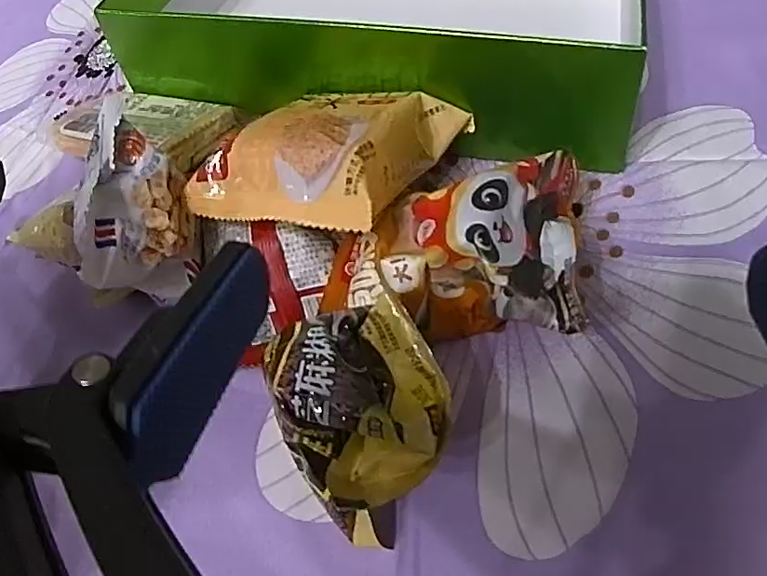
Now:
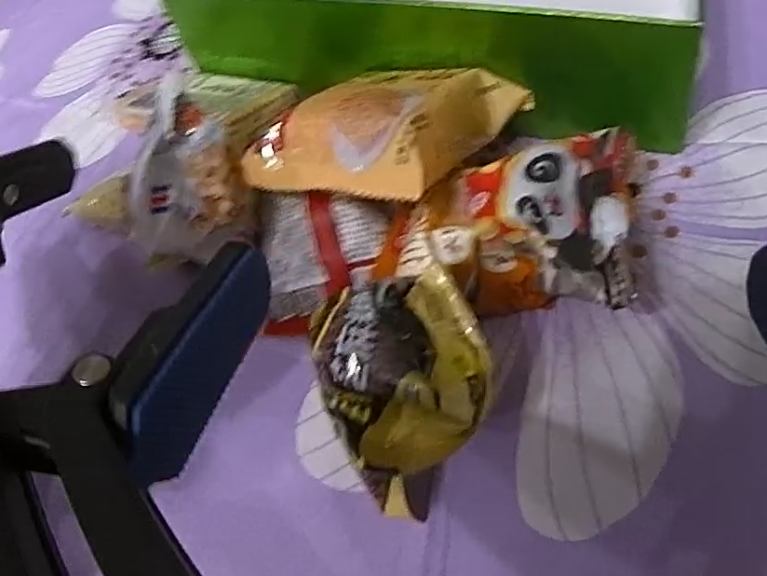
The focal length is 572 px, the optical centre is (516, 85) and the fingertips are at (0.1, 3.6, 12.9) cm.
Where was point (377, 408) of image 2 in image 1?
[340, 442]
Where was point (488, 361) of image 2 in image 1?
[446, 389]
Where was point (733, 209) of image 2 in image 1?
[675, 227]
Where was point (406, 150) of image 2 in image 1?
[354, 181]
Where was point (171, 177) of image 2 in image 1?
[116, 209]
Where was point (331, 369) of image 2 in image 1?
[292, 404]
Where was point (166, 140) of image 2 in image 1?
[108, 170]
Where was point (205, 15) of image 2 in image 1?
[142, 35]
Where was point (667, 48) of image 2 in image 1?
[610, 70]
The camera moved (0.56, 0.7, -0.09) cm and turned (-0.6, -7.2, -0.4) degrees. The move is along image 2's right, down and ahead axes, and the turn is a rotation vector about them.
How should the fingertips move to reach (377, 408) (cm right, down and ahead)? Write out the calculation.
In image 1: (340, 442)
Lens distortion: too large to triangulate
Estimated depth ≈ 13.1 cm
Right of the camera ≈ -3.7 cm
Down from the camera ≈ 8.6 cm
From the fingertips = (right, down, depth) - fingertips = (-3.7, 8.6, 13.1) - (0.1, 3.6, 12.9) = (-3.8, 5.0, 0.2) cm
Would closing now pinch that exact spot? no
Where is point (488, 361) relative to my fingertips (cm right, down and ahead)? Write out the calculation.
In image 1: (446, 389)
Lens distortion: too large to triangulate
Estimated depth ≈ 14.7 cm
Right of the camera ≈ -0.8 cm
Down from the camera ≈ 7.7 cm
From the fingertips = (right, down, depth) - fingertips = (-0.8, 7.7, 14.7) - (0.1, 3.6, 12.9) = (-0.9, 4.1, 1.8) cm
Would closing now pinch that exact spot? no
